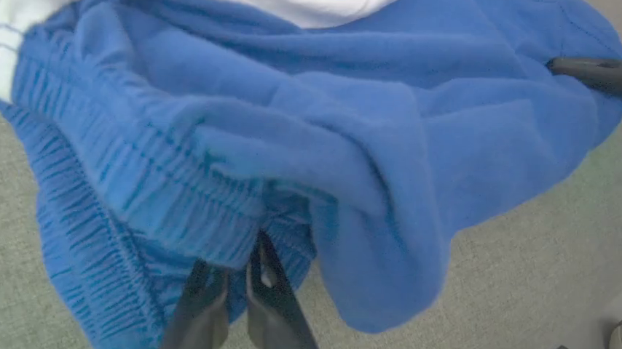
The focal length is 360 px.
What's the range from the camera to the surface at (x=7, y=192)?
119 millimetres
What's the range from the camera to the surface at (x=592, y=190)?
268 millimetres
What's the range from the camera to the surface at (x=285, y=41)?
177 millimetres
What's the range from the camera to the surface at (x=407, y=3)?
240 millimetres
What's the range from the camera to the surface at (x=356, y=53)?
196 millimetres
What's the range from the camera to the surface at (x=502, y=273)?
214 millimetres
